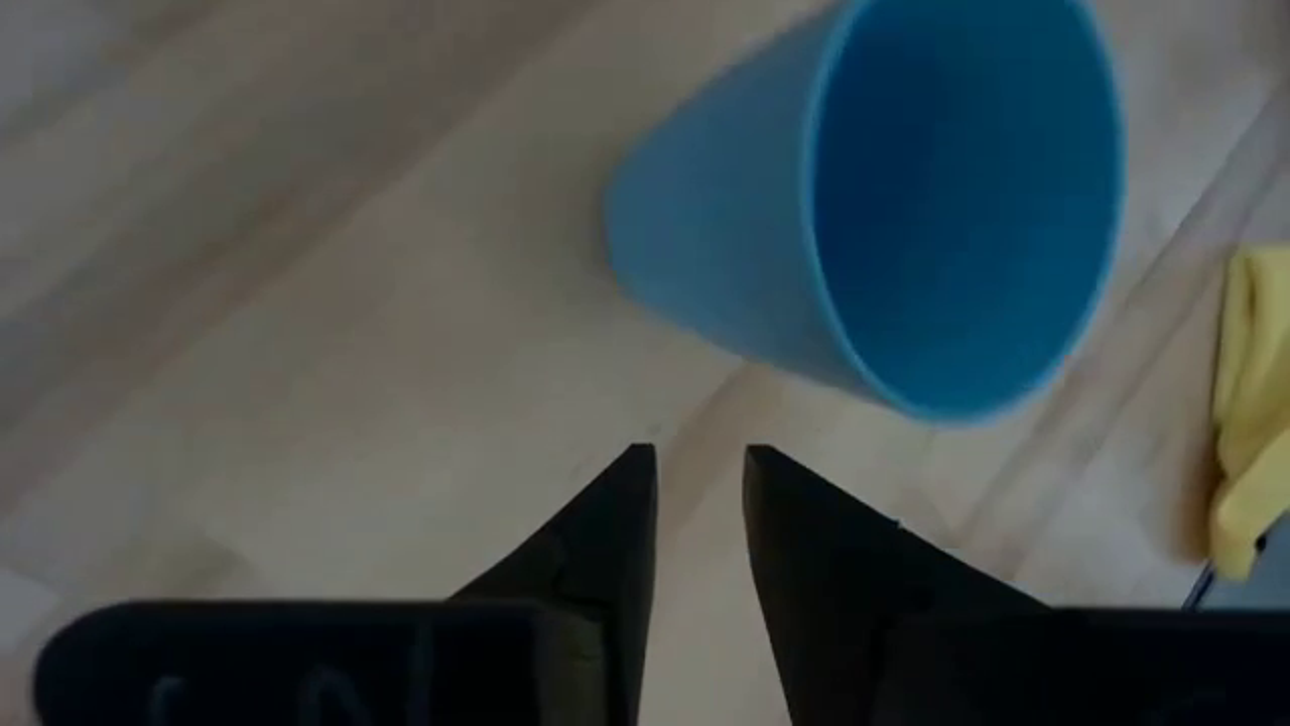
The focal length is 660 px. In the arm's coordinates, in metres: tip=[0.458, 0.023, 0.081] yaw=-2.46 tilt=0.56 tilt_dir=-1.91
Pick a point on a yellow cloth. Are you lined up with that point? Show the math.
Yellow cloth: at (1252, 384)
Where the gripper would land: (544, 420)
Gap right in the picture ≈ 0.387 m
Gap up in the picture ≈ -0.004 m
Picture right, in the arm's axes = (cos(yaw), sin(yaw)) = (cos(-2.46), sin(-2.46)) = (-0.777, -0.630)
Picture up, in the arm's axes = (-sin(yaw), cos(yaw)) = (0.630, -0.777)
Move = gap right × picture right + gap up × picture up = 0.387 × (-0.777, -0.630) + (-0.004) × (0.630, -0.777) = (-0.303, -0.241) m
Target = tip + move = (0.458, 0.023) + (-0.303, -0.241) = (0.155, -0.218) m
Length of the move = √((-0.303)² + (-0.241)²) = 0.387 m
Lined up (within 0.02 m)? 0.387 ≥ 0.02, so no
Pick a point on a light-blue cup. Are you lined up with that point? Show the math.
Light-blue cup: at (861, 210)
Where the gripper would land: (544, 420)
Gap right in the picture ≈ 0.065 m
Gap up in the picture ≈ 0.055 m
Picture right, in the arm's axes = (cos(yaw), sin(yaw)) = (cos(-2.46), sin(-2.46)) = (-0.777, -0.630)
Picture up, in the arm's axes = (-sin(yaw), cos(yaw)) = (0.630, -0.777)
Move = gap right × picture right + gap up × picture up = 0.065 × (-0.777, -0.630) + 0.055 × (0.630, -0.777) = (-0.016, -0.084) m
Target = tip + move = (0.458, 0.023) + (-0.016, -0.084) = (0.442, -0.061) m
Length of the move = √((-0.016)² + (-0.084)²) = 0.086 m
Lined up (within 0.02 m)? 0.086 ≥ 0.02, so no
